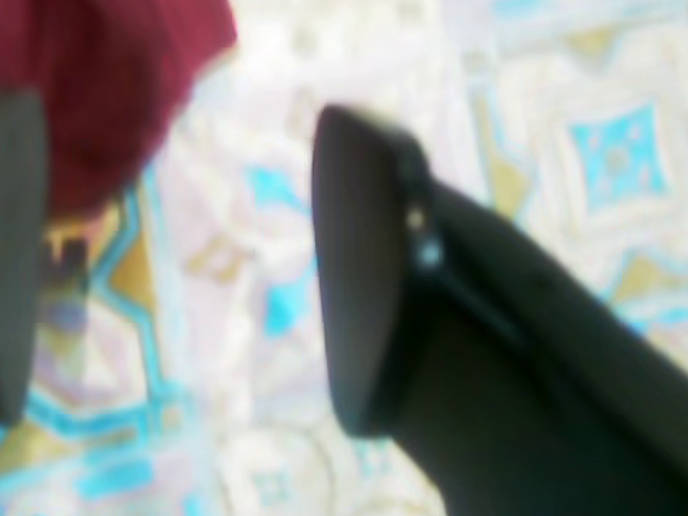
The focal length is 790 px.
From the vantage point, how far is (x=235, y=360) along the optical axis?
205 mm

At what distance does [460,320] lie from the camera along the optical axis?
81 millimetres

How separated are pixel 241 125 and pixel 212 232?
0.097 feet

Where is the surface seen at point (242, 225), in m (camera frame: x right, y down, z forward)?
(-0.027, -0.009, 0.206)

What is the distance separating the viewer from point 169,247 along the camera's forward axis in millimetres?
199

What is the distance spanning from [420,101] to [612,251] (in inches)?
2.77

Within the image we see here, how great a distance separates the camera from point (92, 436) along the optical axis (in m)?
0.191

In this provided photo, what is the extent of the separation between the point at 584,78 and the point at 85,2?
0.144m

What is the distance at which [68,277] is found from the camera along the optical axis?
0.619ft

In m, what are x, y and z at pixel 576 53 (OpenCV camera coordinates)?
(0.065, -0.060, 0.243)

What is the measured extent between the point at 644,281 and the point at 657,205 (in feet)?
0.074

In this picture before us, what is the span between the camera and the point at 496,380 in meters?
0.078

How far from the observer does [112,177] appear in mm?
190

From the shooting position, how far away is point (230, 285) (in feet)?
0.671

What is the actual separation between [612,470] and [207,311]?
147 millimetres

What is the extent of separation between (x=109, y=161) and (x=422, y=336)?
0.126 m

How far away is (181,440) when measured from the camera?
20.0 cm

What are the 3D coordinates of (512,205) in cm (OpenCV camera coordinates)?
(4.5, -1.5, 23.5)
